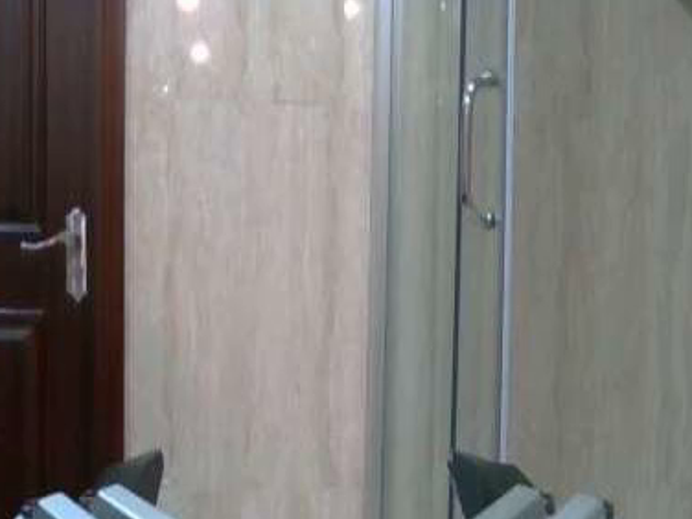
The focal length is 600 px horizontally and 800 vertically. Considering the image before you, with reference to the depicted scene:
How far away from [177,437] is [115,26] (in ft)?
2.10

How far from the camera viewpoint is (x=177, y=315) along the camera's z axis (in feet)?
3.95

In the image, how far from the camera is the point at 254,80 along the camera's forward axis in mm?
1234

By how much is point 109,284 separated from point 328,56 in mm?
577

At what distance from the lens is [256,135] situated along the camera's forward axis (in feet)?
4.06

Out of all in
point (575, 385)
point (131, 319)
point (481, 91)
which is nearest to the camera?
point (481, 91)

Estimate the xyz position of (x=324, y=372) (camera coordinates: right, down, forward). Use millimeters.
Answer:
(-49, 180, 1274)

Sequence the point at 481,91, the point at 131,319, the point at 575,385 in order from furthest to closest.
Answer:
the point at 575,385
the point at 131,319
the point at 481,91

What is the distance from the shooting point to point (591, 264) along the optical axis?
1.40 metres

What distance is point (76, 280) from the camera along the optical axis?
123.7 cm

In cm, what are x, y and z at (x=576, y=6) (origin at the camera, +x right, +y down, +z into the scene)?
(50.4, -42.0, 138.8)

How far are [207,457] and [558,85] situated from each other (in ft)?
3.21

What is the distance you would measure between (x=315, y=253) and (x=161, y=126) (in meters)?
0.38

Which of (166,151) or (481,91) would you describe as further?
(166,151)

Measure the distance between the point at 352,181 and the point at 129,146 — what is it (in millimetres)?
467

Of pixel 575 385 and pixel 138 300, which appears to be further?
pixel 575 385

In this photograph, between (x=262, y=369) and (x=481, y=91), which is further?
(x=262, y=369)

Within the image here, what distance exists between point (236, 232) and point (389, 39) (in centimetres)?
44.0

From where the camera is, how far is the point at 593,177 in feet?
4.60

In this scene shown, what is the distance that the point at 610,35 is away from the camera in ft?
4.62

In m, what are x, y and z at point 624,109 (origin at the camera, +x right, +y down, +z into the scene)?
(0.619, -0.253, 1.419)

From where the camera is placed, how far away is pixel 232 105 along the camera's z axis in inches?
48.21

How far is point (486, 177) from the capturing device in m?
0.89
